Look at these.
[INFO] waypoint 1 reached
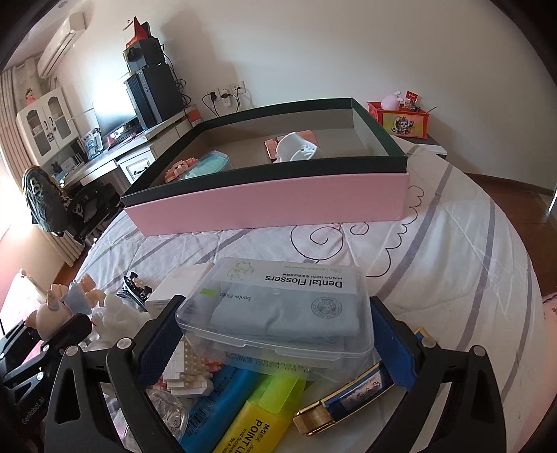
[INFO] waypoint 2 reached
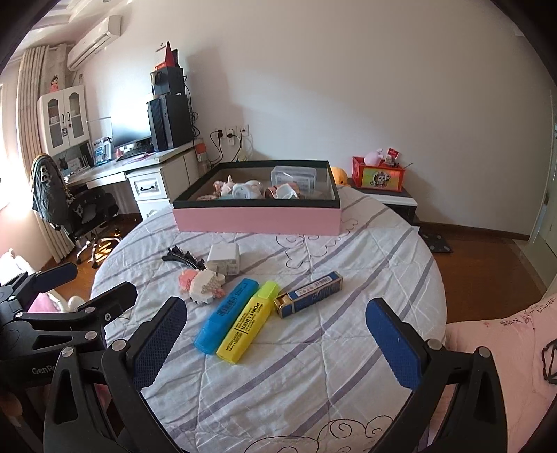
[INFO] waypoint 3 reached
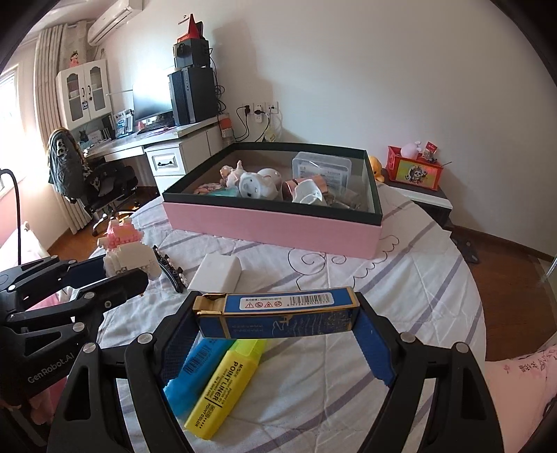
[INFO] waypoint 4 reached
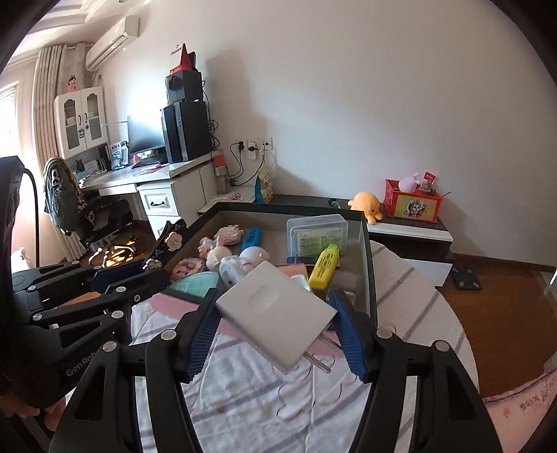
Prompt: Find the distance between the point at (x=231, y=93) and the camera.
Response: 1167 mm

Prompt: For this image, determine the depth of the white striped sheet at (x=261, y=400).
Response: 161 mm

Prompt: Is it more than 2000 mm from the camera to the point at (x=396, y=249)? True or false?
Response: False

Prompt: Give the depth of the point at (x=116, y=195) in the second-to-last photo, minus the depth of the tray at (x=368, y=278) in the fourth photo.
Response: 1186 mm

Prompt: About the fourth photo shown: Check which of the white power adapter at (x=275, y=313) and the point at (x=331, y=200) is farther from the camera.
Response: The point at (x=331, y=200)

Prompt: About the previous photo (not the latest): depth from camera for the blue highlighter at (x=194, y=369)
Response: 133 mm

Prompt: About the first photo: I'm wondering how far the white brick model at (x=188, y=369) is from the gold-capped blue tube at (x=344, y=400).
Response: 82 mm

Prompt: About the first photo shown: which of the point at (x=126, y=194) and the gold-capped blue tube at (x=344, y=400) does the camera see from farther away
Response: The point at (x=126, y=194)

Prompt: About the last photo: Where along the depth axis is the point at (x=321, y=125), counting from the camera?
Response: 1142 mm

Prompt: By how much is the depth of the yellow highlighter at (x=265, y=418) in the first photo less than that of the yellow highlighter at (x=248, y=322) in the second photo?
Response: 119 mm

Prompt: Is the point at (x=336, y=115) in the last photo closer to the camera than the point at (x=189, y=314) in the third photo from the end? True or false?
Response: False

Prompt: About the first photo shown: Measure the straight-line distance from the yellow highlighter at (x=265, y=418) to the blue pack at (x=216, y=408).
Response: 27 mm

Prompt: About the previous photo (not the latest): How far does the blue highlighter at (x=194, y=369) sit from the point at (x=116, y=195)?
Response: 1860 mm

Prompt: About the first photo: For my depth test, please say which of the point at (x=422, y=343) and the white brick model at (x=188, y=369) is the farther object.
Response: The white brick model at (x=188, y=369)

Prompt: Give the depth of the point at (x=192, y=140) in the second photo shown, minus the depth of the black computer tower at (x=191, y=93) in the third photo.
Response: 390 mm

